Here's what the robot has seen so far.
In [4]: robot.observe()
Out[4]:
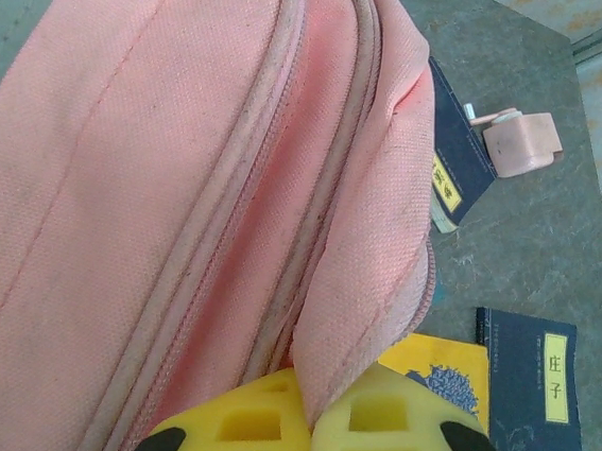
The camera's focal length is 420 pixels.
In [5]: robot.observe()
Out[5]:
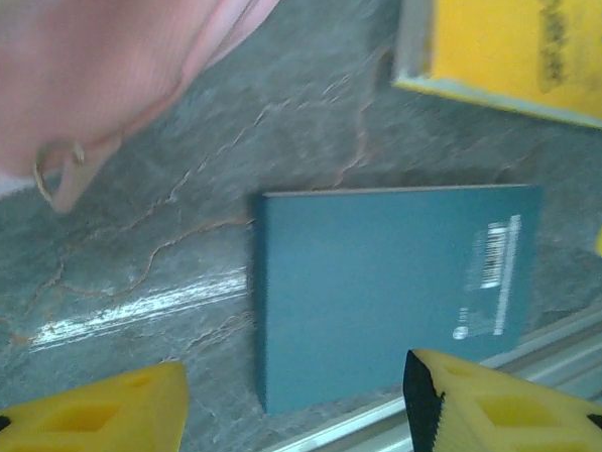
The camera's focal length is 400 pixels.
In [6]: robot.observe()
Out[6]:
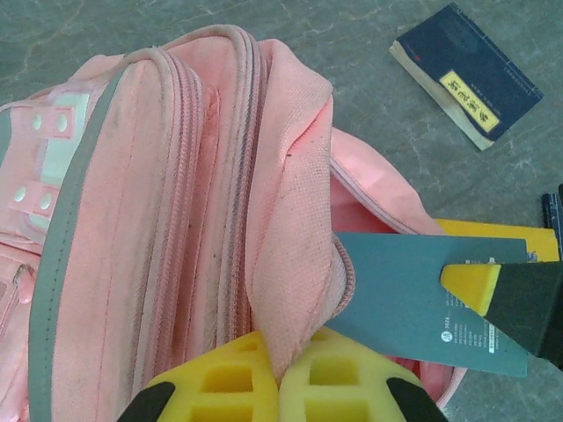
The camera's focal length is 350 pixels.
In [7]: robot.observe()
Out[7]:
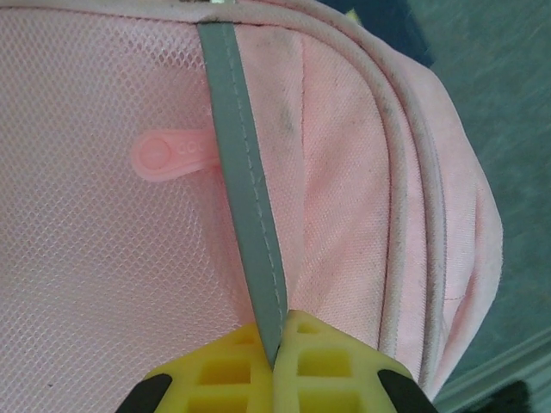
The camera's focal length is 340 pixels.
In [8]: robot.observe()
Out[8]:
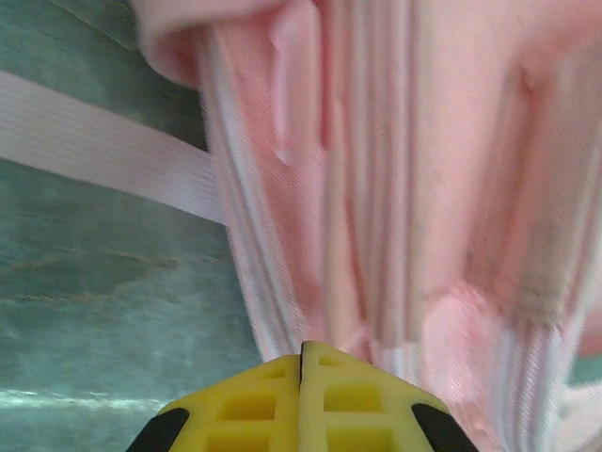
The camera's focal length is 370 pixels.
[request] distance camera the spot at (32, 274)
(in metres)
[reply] 0.127 meters.
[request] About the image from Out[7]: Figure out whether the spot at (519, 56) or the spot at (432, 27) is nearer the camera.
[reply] The spot at (432, 27).
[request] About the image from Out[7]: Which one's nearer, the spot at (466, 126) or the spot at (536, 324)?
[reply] The spot at (466, 126).
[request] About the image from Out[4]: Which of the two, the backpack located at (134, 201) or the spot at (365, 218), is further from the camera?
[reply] The backpack located at (134, 201).
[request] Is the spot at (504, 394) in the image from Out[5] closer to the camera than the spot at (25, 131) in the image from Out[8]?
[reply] Yes.
